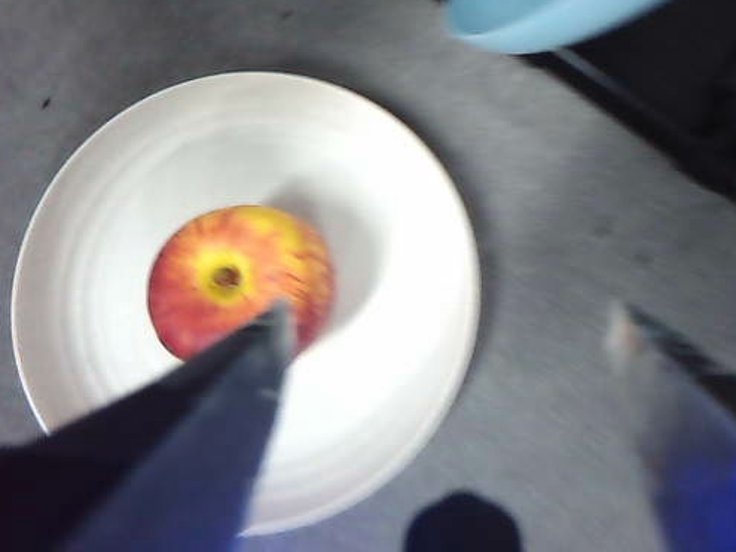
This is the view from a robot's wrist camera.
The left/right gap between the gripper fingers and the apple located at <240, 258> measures 7.8cm left.
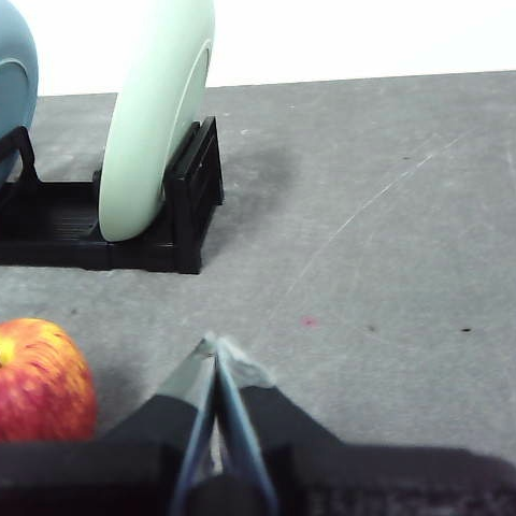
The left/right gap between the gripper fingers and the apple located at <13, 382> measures 8.5cm left.
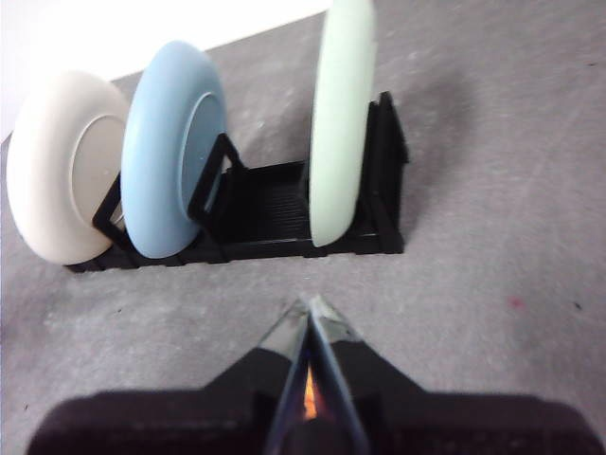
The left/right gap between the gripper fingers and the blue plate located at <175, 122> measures 10.1cm left.
